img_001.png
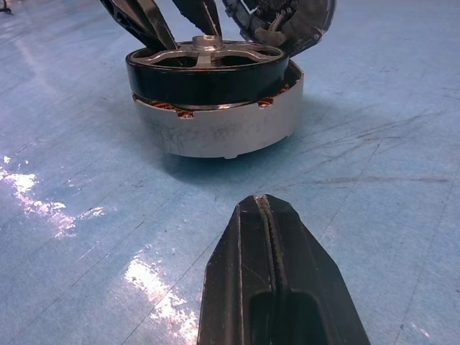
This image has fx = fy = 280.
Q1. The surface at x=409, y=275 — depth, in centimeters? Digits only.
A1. 10.1

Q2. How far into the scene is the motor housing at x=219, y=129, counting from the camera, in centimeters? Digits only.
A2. 13.1

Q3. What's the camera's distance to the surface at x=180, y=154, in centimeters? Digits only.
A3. 14.3

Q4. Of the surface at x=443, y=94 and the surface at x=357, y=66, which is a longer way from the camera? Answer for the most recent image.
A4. surface at x=357, y=66

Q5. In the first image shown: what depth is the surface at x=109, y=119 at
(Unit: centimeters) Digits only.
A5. 21.4

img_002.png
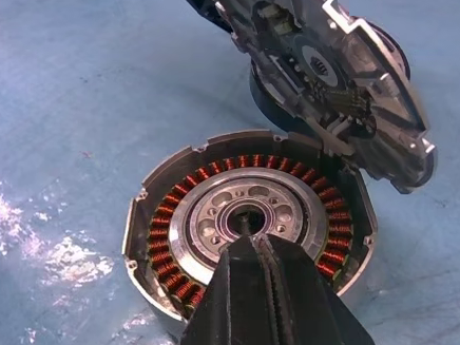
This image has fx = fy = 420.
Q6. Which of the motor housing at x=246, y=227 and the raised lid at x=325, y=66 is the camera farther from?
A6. motor housing

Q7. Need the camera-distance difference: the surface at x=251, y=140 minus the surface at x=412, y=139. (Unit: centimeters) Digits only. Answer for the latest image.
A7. 8.5

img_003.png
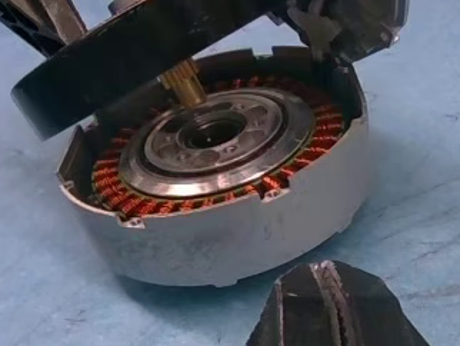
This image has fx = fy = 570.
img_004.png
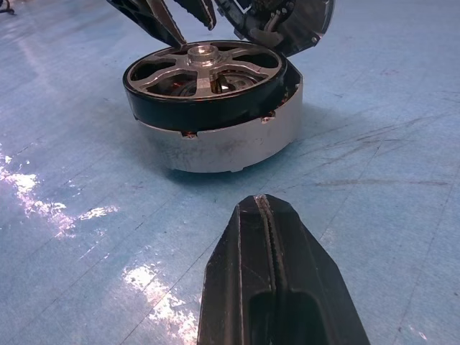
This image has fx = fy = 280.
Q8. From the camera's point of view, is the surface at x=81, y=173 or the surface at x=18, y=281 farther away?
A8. surface at x=81, y=173

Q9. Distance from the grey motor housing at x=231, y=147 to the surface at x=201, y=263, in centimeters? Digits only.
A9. 5.3

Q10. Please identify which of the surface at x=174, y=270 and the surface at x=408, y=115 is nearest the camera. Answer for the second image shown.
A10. surface at x=408, y=115

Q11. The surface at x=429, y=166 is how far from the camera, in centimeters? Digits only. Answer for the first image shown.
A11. 13.4

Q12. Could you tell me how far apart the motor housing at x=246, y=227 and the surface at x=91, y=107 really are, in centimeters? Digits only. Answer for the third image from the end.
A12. 16.3

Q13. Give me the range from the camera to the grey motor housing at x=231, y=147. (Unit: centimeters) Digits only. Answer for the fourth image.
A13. 13.3

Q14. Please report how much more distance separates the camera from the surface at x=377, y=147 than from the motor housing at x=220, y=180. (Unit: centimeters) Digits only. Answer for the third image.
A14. 4.1

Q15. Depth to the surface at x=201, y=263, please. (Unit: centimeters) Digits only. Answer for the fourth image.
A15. 11.8

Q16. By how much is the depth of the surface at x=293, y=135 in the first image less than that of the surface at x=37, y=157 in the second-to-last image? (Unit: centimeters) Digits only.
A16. 8.8

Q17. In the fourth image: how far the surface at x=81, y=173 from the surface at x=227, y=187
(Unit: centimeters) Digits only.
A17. 9.3

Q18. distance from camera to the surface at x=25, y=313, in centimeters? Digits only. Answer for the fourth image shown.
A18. 11.4

